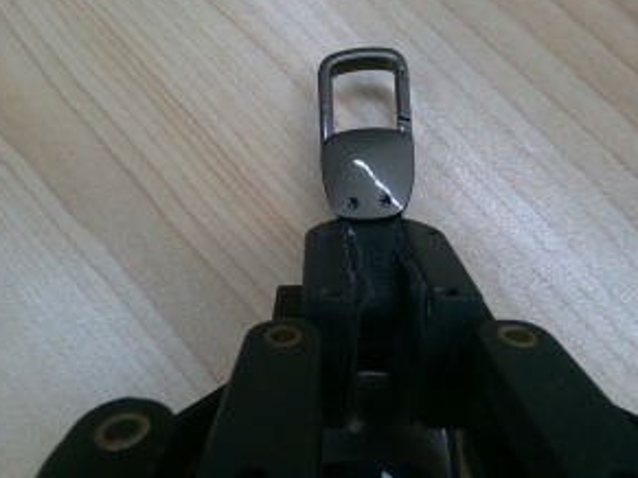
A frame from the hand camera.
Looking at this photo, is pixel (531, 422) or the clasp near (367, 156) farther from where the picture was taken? clasp near (367, 156)
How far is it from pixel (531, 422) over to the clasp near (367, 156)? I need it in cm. 5.5
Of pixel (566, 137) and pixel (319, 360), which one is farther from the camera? pixel (566, 137)
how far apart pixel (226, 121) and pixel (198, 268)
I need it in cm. 3.9
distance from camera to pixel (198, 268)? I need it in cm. 12.4
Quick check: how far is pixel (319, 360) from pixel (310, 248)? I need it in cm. 2.7
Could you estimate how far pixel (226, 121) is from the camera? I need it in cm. 12.6
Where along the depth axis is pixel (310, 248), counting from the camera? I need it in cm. 8.8
